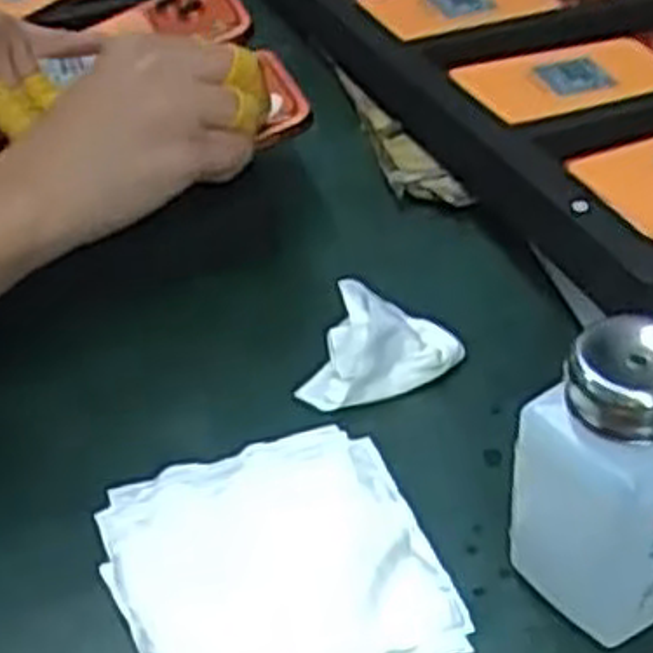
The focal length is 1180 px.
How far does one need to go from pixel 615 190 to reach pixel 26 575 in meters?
0.302

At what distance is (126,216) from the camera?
0.510 meters

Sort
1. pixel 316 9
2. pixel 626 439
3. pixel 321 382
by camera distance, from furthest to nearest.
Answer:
pixel 316 9, pixel 321 382, pixel 626 439

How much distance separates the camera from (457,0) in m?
0.717

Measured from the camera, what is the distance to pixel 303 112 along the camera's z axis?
0.569m

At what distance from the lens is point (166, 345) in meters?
0.527

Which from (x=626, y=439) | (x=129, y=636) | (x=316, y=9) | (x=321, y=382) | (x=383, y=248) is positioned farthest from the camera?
(x=316, y=9)

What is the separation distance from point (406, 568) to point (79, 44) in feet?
1.173

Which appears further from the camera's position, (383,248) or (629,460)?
(383,248)

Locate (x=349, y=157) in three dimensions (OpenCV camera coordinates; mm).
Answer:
(12, -91, 636)

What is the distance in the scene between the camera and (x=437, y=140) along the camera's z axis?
60.7cm

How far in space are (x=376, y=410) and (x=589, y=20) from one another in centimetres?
29.9

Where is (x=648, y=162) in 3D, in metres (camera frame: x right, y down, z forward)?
(0.149, -0.075, 0.545)

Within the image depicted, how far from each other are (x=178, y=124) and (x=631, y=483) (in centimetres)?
25.2

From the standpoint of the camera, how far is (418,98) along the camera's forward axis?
630mm

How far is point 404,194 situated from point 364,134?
0.065 meters

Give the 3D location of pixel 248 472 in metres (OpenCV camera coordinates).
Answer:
(-0.030, 0.057, 0.455)

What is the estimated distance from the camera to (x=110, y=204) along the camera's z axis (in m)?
0.501

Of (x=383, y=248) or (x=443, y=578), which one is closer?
(x=443, y=578)

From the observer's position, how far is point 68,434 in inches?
20.87

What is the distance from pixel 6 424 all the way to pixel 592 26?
387 mm

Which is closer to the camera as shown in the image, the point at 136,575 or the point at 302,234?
the point at 136,575

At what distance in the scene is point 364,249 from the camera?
0.580 meters
